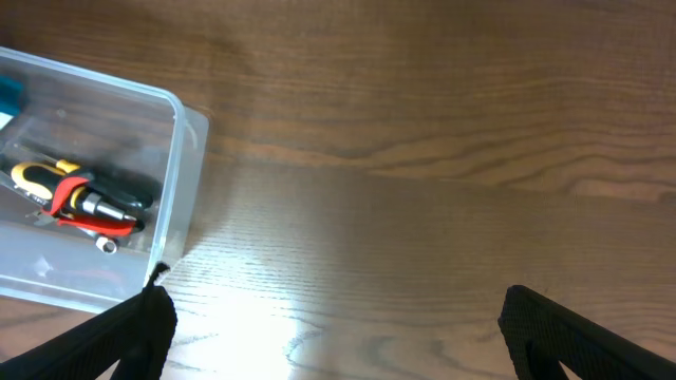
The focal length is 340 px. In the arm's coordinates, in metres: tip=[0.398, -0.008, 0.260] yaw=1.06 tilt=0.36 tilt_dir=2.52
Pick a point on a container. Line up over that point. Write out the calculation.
Container: pixel (104, 121)
Spot straight below the gripper: (325, 202)
Offset right in the image ~ -0.229 m
Offset up in the image ~ 0.083 m
Image right, in the arm's axes = (cos(yaw), sin(yaw)) = (cos(1.06), sin(1.06)) = (0.489, 0.872)
Image up, in the arm's axes = (-sin(yaw), cos(yaw)) = (-0.872, 0.489)
Move = offset right * image right + offset up * image up = -0.229 * (0.489, 0.872) + 0.083 * (-0.872, 0.489) = (-0.184, -0.159) m
Goal = tip + move = (0.398, -0.008) + (-0.184, -0.159) = (0.214, -0.167) m
Distance to move = sqrt((-0.184)**2 + (-0.159)**2) = 0.243 m
Lined up to begin with (within 0.02 m)? 0.243 >= 0.02, so no
